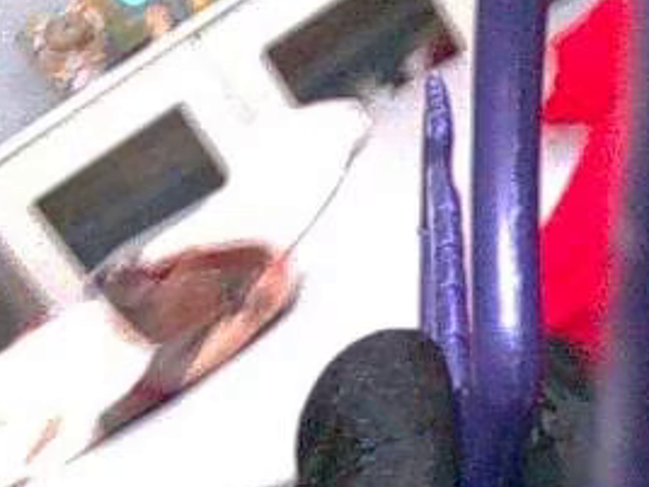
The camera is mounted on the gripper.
what depth is pixel (512, 376) at
A. 4cm B. 2cm C. 12cm D. 7cm
D
what depth is pixel (231, 335) at
A. 25cm B. 226cm C. 52cm D. 108cm
C
what depth is pixel (6, 434) at
A. 82cm B. 38cm C. 56cm
C
what depth is pixel (374, 158) at
A. 138cm B. 79cm C. 242cm
B
what depth is pixel (504, 76) at
A. 11cm B. 8cm C. 17cm
B
what depth is pixel (231, 442) at
A. 57cm B. 40cm
B
Estimate the camera's range to pixel (483, 398).
A. 7cm B. 4cm
A
Give the 3D distance separating pixel (374, 158) and pixel (231, 335).
A. 31cm B. 20cm
A
